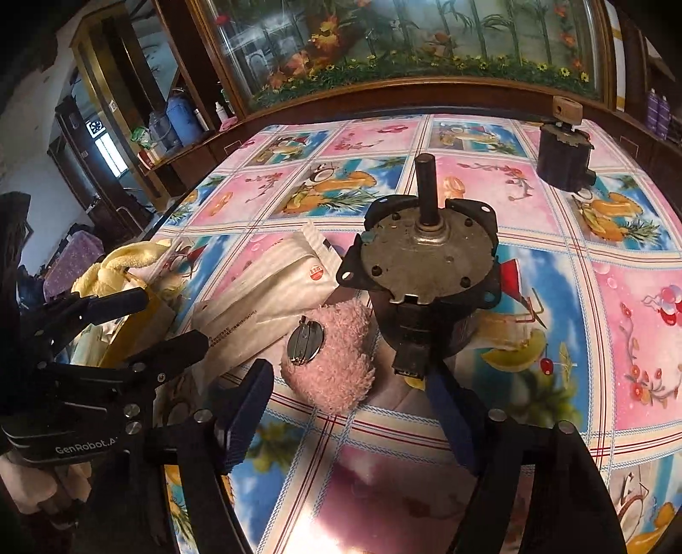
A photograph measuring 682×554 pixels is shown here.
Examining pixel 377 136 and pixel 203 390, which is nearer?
pixel 203 390

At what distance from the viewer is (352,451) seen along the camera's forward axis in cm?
11.1

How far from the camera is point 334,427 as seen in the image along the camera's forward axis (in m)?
0.12

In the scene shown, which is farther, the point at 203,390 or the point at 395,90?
the point at 395,90

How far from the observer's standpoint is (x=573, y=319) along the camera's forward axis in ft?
0.38

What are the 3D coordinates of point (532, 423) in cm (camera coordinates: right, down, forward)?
(9.0, 6.3, 9.3)

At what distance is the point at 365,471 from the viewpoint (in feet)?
0.34

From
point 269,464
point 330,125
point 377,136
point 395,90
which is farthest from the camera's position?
point 395,90

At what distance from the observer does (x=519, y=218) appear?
173 millimetres

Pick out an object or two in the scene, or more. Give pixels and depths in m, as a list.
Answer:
- black motor (426, 273): 0.094 m

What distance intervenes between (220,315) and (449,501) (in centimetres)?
15.9

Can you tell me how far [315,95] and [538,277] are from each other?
1.23 m

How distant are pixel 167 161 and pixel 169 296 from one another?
1672 mm

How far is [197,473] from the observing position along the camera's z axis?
0.05m

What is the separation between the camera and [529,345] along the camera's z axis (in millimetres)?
117

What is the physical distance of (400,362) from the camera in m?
0.11

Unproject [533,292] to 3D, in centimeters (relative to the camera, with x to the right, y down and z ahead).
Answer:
(11.5, -0.1, 13.4)

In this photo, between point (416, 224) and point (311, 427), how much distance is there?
111 mm
